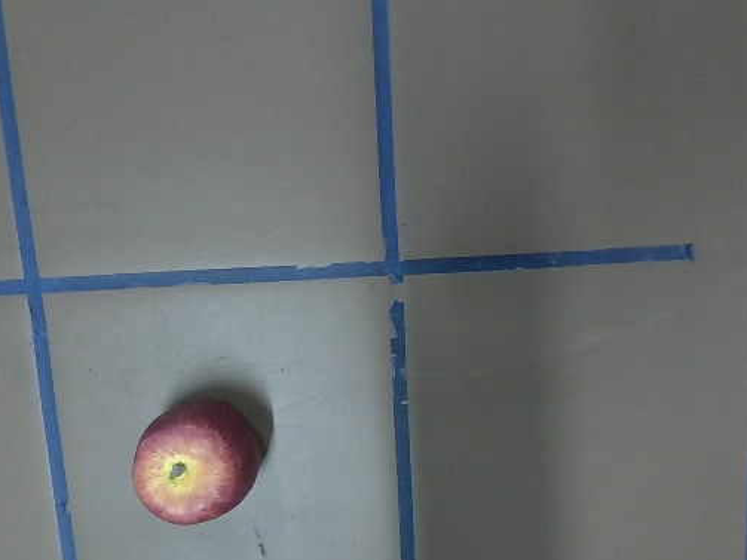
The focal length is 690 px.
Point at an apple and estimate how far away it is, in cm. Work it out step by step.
Pixel: (199, 452)
Endpoints: (137, 494), (256, 430)
Apparent size = sqrt((256 - 137)**2 + (494 - 430)**2) = 135 px
Actual size ~ 8.3 cm
Distance = focal length * actual size / apparent size = 690 * 8.3 / 135 = 42.4 cm
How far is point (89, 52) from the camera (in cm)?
43.0
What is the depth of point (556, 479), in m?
0.474
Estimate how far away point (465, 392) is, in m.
0.465
